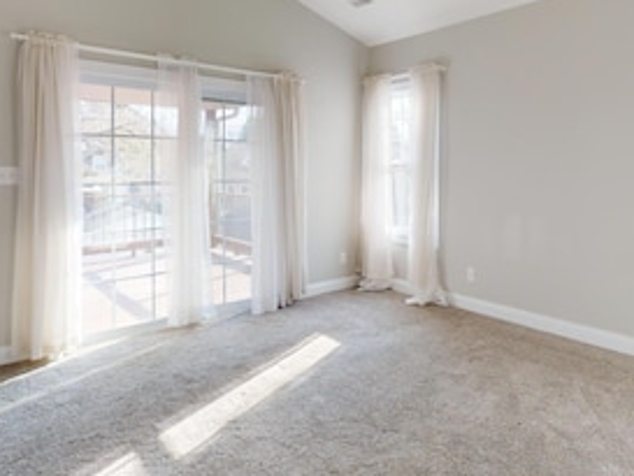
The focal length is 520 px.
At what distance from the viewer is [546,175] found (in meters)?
3.76

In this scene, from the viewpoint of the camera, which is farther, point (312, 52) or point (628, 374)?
point (312, 52)

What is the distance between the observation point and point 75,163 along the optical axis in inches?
159

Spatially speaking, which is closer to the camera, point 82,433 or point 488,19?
point 82,433

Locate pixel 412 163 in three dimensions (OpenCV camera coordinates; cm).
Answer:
(95, -72, 485)

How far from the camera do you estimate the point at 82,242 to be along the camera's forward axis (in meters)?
4.20

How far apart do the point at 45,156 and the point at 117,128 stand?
56cm

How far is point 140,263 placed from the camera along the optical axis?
4.51 m

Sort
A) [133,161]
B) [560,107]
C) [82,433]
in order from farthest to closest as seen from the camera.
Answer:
[133,161]
[560,107]
[82,433]

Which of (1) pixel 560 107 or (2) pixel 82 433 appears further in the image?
(1) pixel 560 107

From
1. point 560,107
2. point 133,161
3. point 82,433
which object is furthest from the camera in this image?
point 133,161

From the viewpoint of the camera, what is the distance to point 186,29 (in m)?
4.32

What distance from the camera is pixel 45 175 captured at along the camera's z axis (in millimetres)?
3881

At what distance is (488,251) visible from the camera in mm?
4358

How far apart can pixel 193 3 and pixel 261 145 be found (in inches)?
49.7

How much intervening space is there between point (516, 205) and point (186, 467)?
2.89 metres

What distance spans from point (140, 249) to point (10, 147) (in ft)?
3.65

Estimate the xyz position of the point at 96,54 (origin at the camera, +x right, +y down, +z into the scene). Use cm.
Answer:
(-150, -135, 405)

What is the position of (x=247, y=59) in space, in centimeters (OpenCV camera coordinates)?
(-55, -159, 465)

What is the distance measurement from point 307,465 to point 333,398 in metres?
0.65

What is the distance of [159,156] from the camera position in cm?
443

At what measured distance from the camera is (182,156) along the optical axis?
4388mm

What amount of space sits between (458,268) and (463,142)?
1.14 meters
